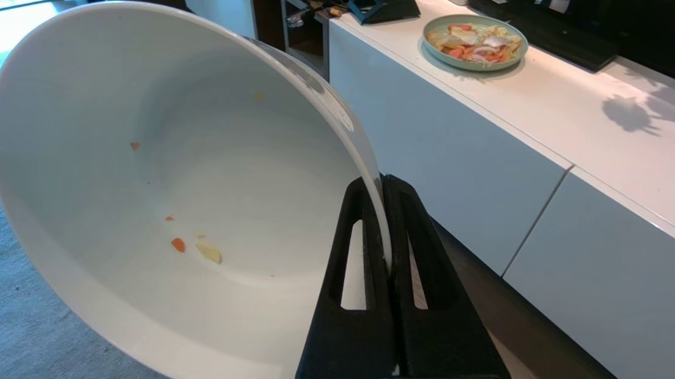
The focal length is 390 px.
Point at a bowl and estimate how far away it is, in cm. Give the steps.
Position in the image: (438, 24)
Edges: (423, 43), (527, 43)
Size in the image = 527 - 423 = 104 px
Real size ≈ 19.6 cm
Depth = focal length * real size / size in the image = 390 * 19.6 / 104 = 73.5 cm
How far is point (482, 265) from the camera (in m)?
0.905
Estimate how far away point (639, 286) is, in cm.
53.6
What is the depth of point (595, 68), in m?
0.709
